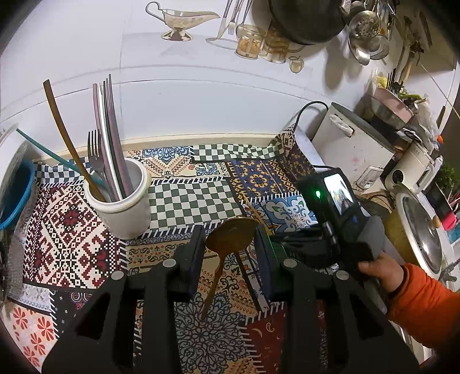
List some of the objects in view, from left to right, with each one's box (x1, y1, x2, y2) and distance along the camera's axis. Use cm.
1. white cup: [84, 158, 152, 240], 19.7 cm
2. metal fork: [87, 130, 117, 202], 19.1 cm

